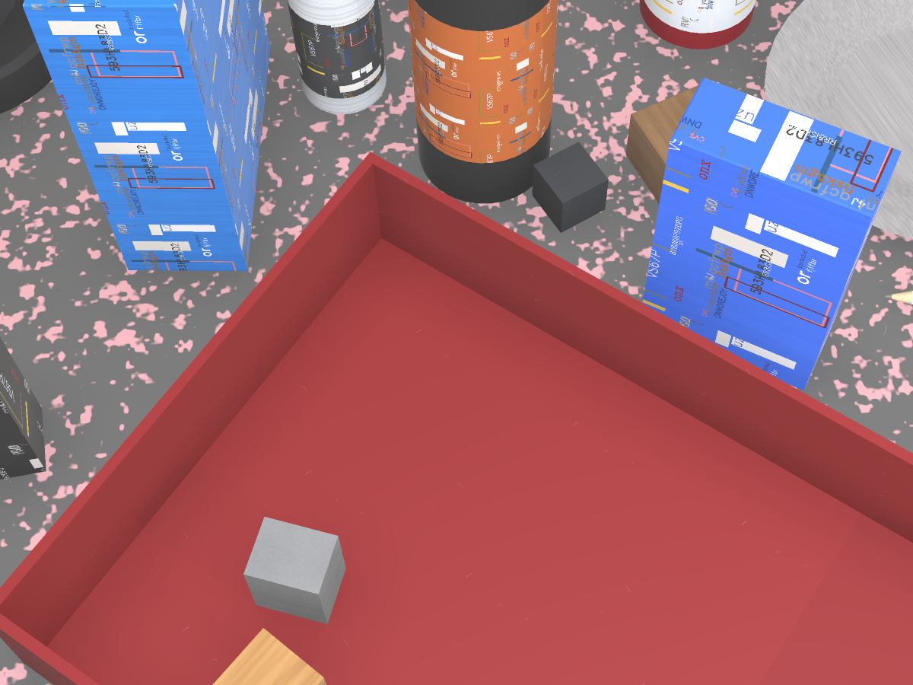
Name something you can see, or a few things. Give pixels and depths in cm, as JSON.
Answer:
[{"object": "block", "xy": [570, 186], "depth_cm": 84.6}]

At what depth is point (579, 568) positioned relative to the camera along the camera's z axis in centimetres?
77.0

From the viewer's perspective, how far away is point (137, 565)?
776 mm

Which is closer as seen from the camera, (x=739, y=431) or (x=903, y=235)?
(x=739, y=431)

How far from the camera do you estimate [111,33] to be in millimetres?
682

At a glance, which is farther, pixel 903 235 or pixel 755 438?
pixel 903 235

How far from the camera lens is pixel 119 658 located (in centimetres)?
75.3

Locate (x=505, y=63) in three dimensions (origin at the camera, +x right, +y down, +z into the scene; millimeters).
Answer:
(24, -139, 770)

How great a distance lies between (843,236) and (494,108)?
20.2cm

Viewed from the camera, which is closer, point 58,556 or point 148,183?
point 58,556

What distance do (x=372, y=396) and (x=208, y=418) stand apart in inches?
3.47

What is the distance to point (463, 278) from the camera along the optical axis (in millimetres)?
843

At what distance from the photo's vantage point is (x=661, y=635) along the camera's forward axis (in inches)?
29.65

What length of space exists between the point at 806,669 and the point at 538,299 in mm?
229

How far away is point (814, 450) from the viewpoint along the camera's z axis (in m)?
0.76

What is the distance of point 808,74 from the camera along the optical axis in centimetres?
90.3

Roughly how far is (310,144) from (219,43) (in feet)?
0.46

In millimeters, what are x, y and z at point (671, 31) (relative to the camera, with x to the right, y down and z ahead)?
(128, -185, 921)
